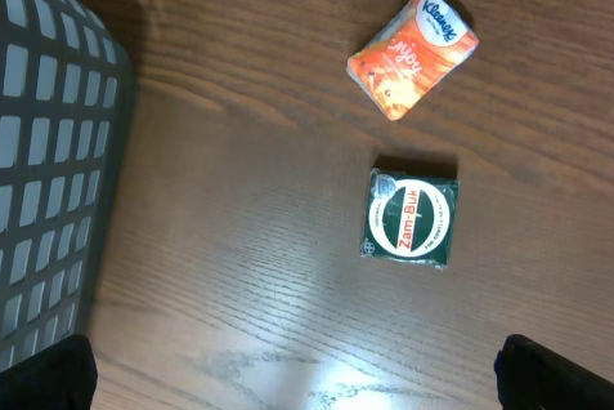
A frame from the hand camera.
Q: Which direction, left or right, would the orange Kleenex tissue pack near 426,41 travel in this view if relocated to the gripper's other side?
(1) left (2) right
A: (1) left
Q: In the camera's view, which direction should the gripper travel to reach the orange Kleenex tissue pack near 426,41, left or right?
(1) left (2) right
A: (2) right
